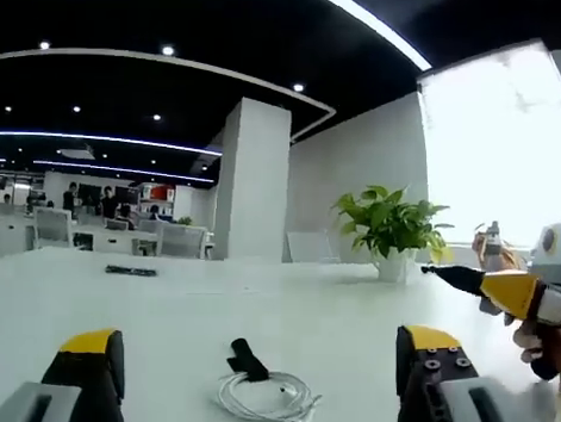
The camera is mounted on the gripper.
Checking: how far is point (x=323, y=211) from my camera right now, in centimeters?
Its depth is about 342.5 centimeters.
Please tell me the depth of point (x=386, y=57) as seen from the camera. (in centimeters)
Close to 213.8 centimeters.
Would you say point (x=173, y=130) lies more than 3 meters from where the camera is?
yep
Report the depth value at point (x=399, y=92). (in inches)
Around 96.5 inches.
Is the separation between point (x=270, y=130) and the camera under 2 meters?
nope
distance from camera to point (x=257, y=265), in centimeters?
Roughly 101.9 centimeters.
